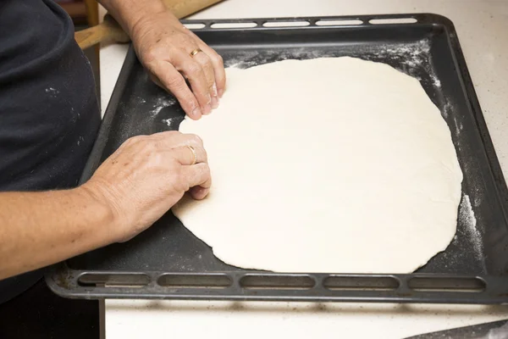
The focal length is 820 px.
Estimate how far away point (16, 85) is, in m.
0.842
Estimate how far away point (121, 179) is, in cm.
81.0
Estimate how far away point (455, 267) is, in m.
0.802
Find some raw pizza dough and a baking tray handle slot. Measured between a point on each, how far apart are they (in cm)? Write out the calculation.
Raw pizza dough: at (325, 171), depth ≈ 88.1 cm
Baking tray handle slot: at (447, 284), depth ≈ 77.5 cm
Difference in the image plane ≈ 15.0 cm
Depth difference = 88.1 - 77.5 = 10.6 cm
Distance = √(difference in the image plane² + depth difference²) = √(15.0² + 10.6²) = 18.4 cm
